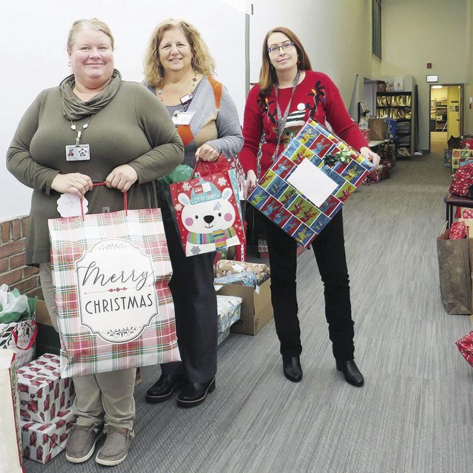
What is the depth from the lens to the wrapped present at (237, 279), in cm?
366.8
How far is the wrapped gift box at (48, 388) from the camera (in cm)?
216.6
